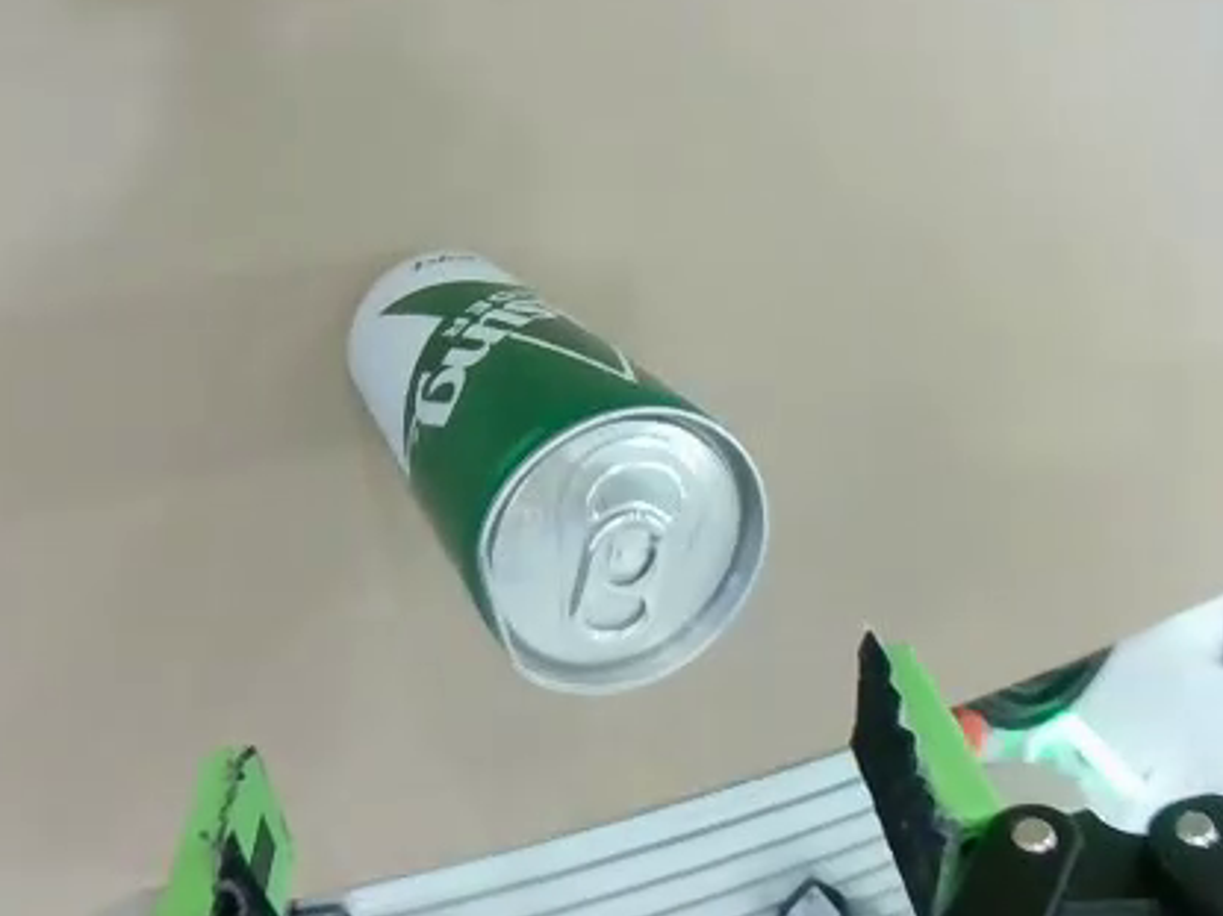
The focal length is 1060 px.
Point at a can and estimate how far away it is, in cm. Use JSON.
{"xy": [552, 472], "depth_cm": 15.9}
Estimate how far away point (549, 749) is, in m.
0.351
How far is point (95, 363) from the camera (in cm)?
26.0
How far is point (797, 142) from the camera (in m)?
0.295
